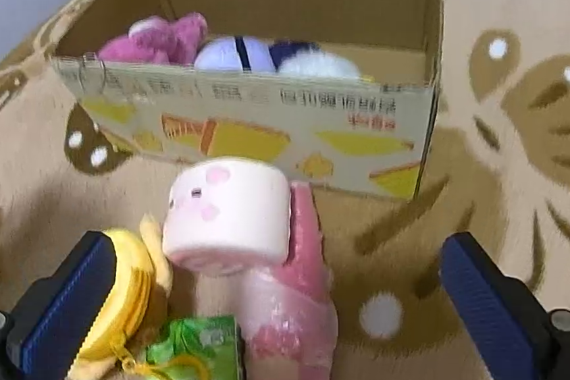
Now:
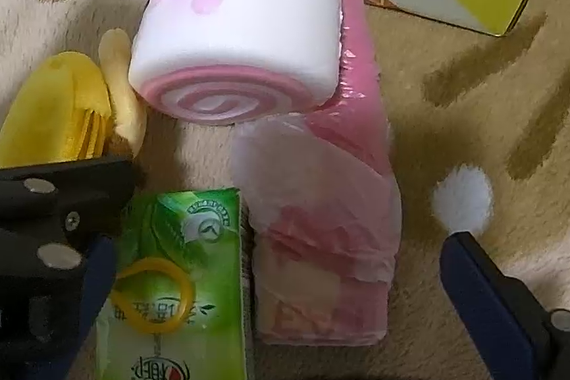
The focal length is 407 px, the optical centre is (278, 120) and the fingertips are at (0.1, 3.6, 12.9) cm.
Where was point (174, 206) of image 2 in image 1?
[195, 326]
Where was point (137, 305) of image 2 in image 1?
out of view
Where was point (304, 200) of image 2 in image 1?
[273, 321]
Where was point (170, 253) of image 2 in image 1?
[193, 352]
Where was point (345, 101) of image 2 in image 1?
[296, 261]
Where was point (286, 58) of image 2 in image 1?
[257, 245]
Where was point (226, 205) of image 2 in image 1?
[227, 325]
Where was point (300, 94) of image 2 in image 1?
[267, 261]
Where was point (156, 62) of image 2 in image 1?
[181, 247]
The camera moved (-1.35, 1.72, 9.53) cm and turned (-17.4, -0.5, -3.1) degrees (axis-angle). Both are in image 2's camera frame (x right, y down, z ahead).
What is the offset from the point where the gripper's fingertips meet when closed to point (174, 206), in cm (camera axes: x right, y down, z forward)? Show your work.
Same point in image 1: (195, 326)
Lens distortion: too large to triangulate
Depth by eye ≈ 13.3 cm
Right of the camera = (x - centre x) × depth / focal length = (174 - 278) × 13.3 / 407 = -3.4 cm
Down from the camera = (y - centre y) × depth / focal length = (206 - 120) × 13.3 / 407 = 2.8 cm
Offset = (right, down, depth) - fingertips = (-3.4, 2.8, 13.3) - (0.1, 3.6, 12.9) = (-3.5, -0.8, 0.4) cm
Between the fingers? maybe
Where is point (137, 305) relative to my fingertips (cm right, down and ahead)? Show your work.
Same point in image 1: out of view, so can't triangulate
Depth by eye ≈ 11.8 cm
Right of the camera ≈ -4.6 cm
Down from the camera ≈ 6.0 cm
Offset = (right, down, depth) - fingertips = (-4.6, 6.0, 11.8) - (0.1, 3.6, 12.9) = (-4.7, 2.4, -1.1) cm
Between the fingers? no
